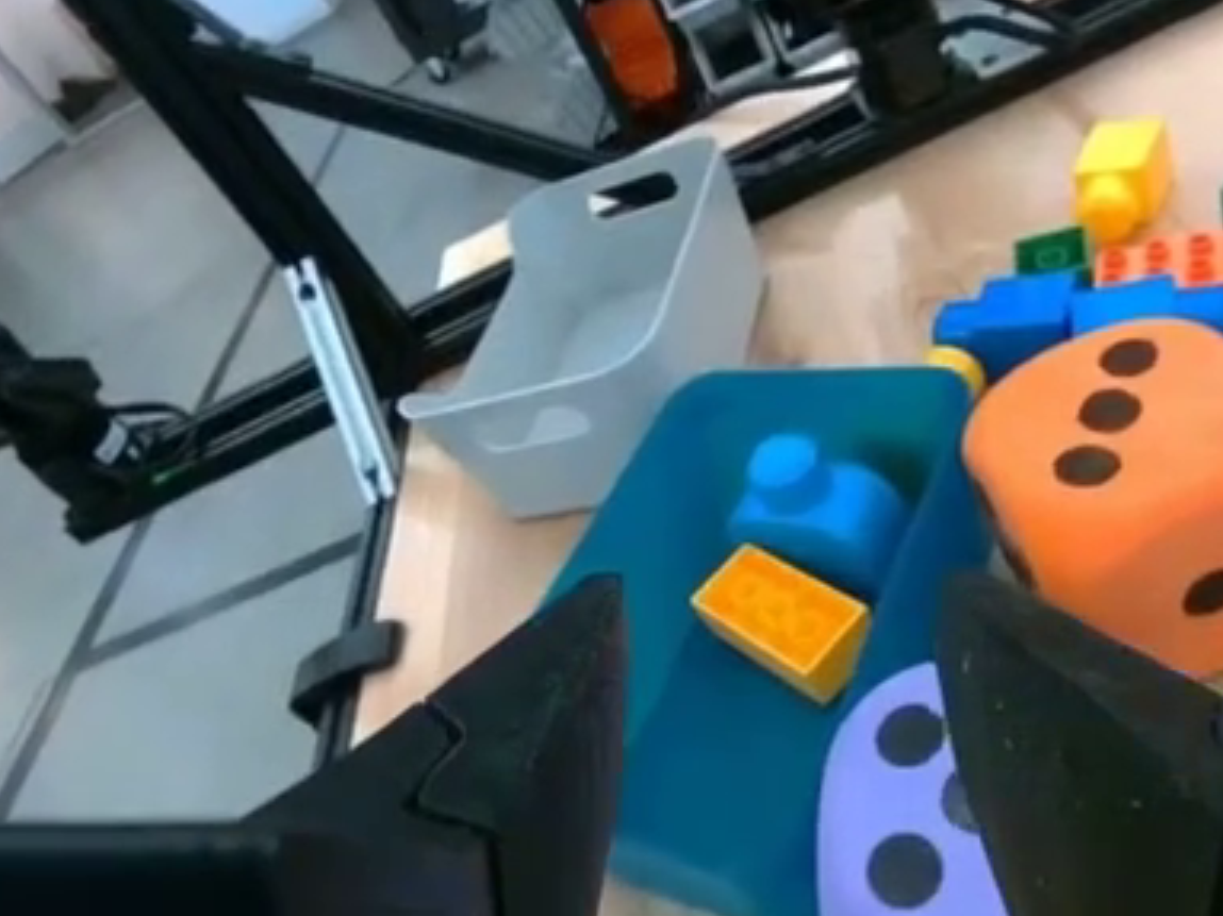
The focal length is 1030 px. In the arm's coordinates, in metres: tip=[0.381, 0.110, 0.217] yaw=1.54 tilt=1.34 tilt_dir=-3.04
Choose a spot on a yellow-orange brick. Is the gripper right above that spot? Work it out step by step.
Yellow-orange brick: at (777, 614)
Spot straight below the gripper: below the picture
Error right in the picture ≈ -0.063 m
Error up in the picture ≈ 0.169 m
Picture right, in the arm's axes = (cos(yaw), sin(yaw)) = (cos(1.54), sin(1.54)) = (0.031, 1.000)
Picture up, in the arm's axes = (-sin(yaw), cos(yaw)) = (-1.000, 0.031)
Move = error right × picture right + error up × picture up = -0.063 × (0.031, 1.000) + 0.169 × (-1.000, 0.031) = (-0.171, -0.058) m
Goal = tip + move = (0.381, 0.110) + (-0.171, -0.058) = (0.210, 0.052) m
Length of the move = √((-0.171)² + (-0.058)²) = 0.181 m
Lined up (within 0.02 m)? 0.181 ≥ 0.02, so no
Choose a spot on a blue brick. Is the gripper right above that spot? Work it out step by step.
Blue brick: at (809, 493)
Spot straight below the gripper: below the picture
Error right in the picture ≈ -0.039 m
Error up in the picture ≈ 0.198 m
Picture right, in the arm's axes = (cos(yaw), sin(yaw)) = (cos(1.54), sin(1.54)) = (0.031, 1.000)
Picture up, in the arm's axes = (-sin(yaw), cos(yaw)) = (-1.000, 0.031)
Move = error right × picture right + error up × picture up = -0.039 × (0.031, 1.000) + 0.198 × (-1.000, 0.031) = (-0.199, -0.033) m
Goal = tip + move = (0.381, 0.110) + (-0.199, -0.033) = (0.182, 0.077) m
Length of the move = √((-0.199)² + (-0.033)²) = 0.202 m
Lined up (within 0.02 m)? 0.202 ≥ 0.02, so no
